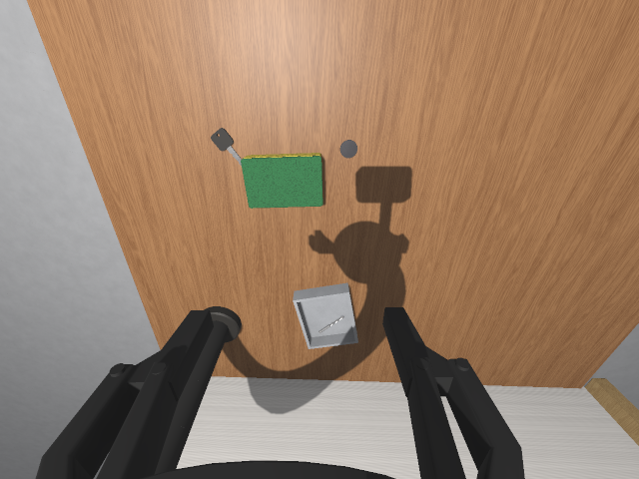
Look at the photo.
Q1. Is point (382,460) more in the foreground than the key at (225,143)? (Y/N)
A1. N

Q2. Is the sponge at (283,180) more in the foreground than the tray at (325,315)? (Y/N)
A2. Y

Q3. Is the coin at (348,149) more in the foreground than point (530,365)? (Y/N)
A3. Y

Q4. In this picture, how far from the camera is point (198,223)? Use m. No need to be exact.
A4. 0.44

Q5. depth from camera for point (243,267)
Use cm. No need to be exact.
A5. 48

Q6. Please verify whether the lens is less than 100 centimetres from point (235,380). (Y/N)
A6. Y

